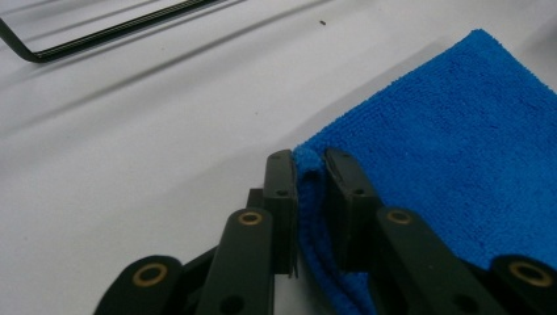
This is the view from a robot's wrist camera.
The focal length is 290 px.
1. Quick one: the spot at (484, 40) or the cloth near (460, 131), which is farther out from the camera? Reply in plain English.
Of the two, the cloth near (460, 131) and the spot at (484, 40), the farther is the spot at (484, 40).
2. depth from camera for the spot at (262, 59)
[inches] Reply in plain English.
The estimated depth of the spot at (262, 59) from the camera is 5 in.
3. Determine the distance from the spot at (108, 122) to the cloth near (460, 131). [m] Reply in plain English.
The distance separating the spot at (108, 122) and the cloth near (460, 131) is roughly 0.14 m.
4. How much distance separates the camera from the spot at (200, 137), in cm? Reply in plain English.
Along the camera's viewing axis, the spot at (200, 137) is 12 cm out.
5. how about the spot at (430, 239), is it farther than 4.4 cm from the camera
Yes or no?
yes
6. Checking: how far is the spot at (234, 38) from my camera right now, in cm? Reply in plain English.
The spot at (234, 38) appears at a camera distance of 14 cm.
